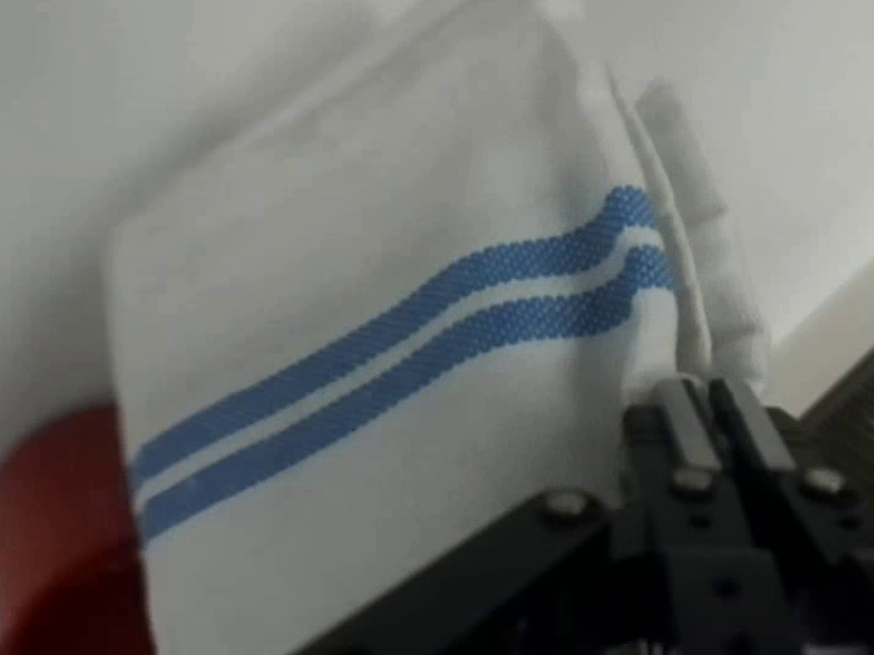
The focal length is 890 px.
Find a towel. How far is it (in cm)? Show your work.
Position in the image: (436, 266)
Edges: (134, 507), (688, 127)
Apparent size = sqrt((688 - 134)^2 + (507 - 127)^2) = 672 px
Real size ≈ 13.8 cm
Distance = focal length * real size / apparent size = 890 * 13.8 / 672 = 18.3 cm
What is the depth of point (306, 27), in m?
0.294
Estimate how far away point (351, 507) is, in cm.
17.5
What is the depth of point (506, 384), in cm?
17.2
